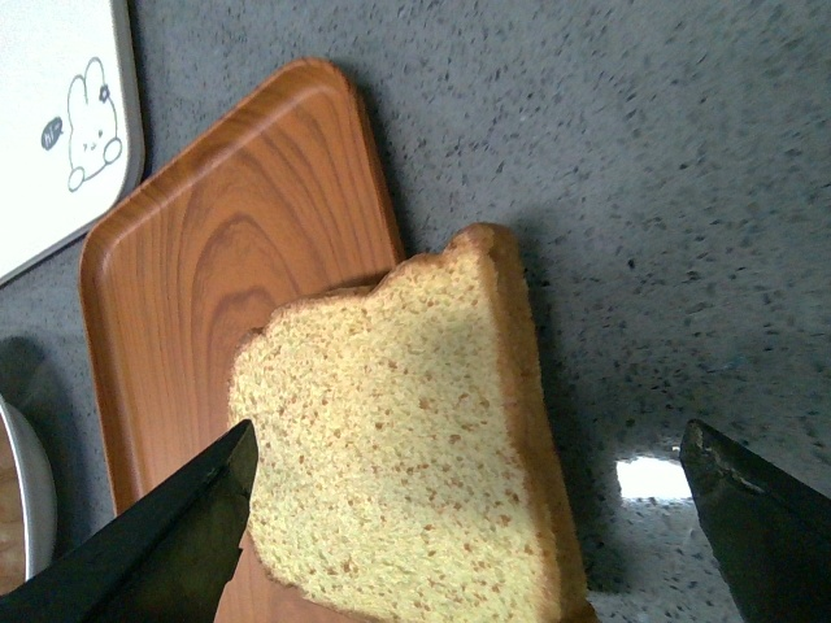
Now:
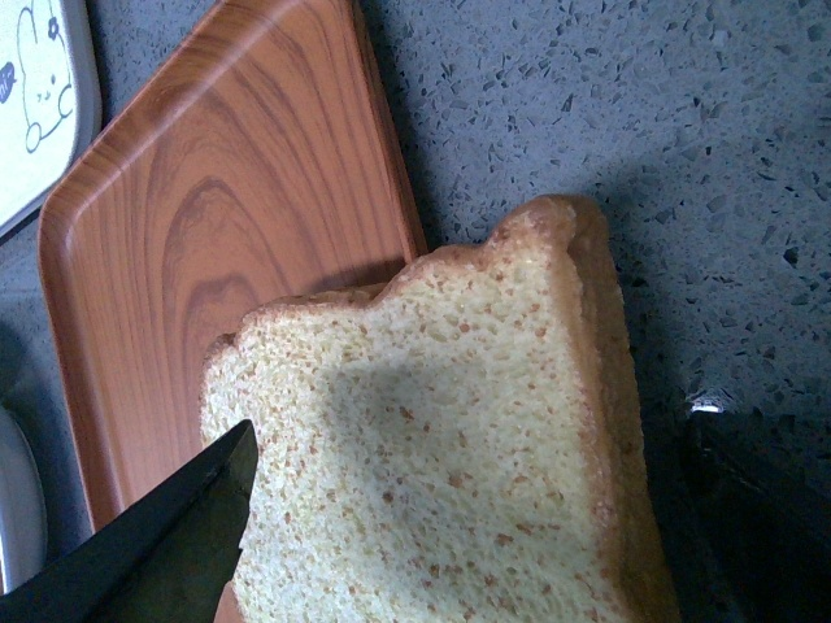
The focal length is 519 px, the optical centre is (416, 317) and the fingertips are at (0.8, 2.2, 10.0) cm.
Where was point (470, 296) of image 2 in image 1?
[433, 284]
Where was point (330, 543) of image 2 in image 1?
[335, 470]
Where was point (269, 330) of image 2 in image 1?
[293, 319]
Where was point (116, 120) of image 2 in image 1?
[163, 167]
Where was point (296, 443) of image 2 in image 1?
[311, 399]
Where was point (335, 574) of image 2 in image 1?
[338, 493]
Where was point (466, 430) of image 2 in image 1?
[430, 369]
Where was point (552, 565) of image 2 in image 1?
[483, 448]
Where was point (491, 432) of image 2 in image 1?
[446, 368]
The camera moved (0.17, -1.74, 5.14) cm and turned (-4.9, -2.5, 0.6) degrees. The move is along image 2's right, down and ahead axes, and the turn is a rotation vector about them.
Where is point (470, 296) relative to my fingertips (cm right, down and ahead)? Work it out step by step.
Same point in image 1: (433, 284)
Lens distortion: small
With the camera's turn undone = (433, 284) rotated by (4.9, 2.5, -0.6) degrees = (455, 239)
Disparity in y = 239 - 296 = -57 px
Pixels from centre = 239 - 317 = -78 px
Depth = (focal length * move down - pixels from centre * move ahead) / disparity = (519 * (-1.74) - (-78) * 5.14) / (-57) = (-903.06 - (-400.92)) / (-57) = -502.14 / (-57) = 8.8 cm
Right of the camera = (x - centre x) * depth / focal length = (470 - 416) * 8.8 / 519 = 0.9 cm
Down from the camera = (y - centre y) * depth / focal length = (296 - 317) * 8.8 / 519 = -0.4 cm
From the fingertips = (right, down, depth) - fingertips = (0.9, -0.4, 8.8) - (0.8, 2.2, 10.0) = (0.1, -2.6, -1.2) cm
Between the fingers? no
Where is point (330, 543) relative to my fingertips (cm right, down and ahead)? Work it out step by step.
Same point in image 1: (335, 470)
Lens distortion: small
With the camera's turn undone = (335, 470) rotated by (4.9, 2.5, -0.6) degrees = (361, 423)
Disparity in y = 423 - 543 = -120 px
Pixels from centre = 423 - 317 = 106 px
Depth = (focal length * move down - pixels from centre * move ahead) / disparity = (519 * (-1.74) - 106 * 5.14) / (-120) = (-903.06 - 544.84) / (-120) = -1447.9 / (-120) = 12.1 cm
Right of the camera = (x - centre x) * depth / focal length = (330 - 416) * 12.1 / 519 = -2.0 cm
Down from the camera = (y - centre y) * depth / focal length = (543 - 317) * 12.1 / 519 = 5.3 cm
From the fingertips = (right, down, depth) - fingertips = (-2.0, 5.3, 12.1) - (0.8, 2.2, 10.0) = (-2.8, 3.1, 2.1) cm
Between the fingers? no
